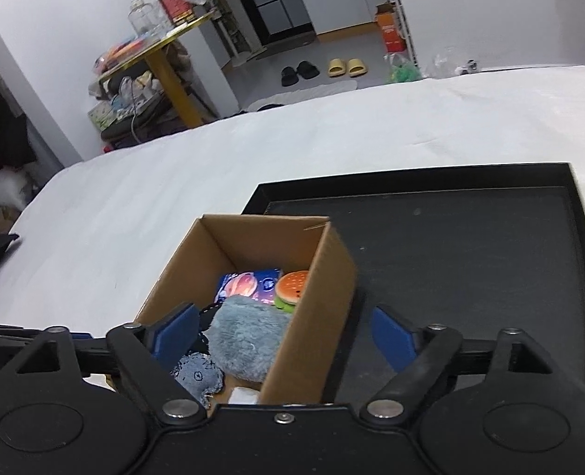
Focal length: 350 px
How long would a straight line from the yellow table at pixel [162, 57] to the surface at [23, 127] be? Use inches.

Around 48.4 inches, point to point.

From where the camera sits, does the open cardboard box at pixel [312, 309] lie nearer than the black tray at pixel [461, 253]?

Yep

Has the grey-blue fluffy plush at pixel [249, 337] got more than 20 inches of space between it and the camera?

Nope

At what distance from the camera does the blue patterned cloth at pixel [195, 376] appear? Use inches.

11.7 inches from the camera.

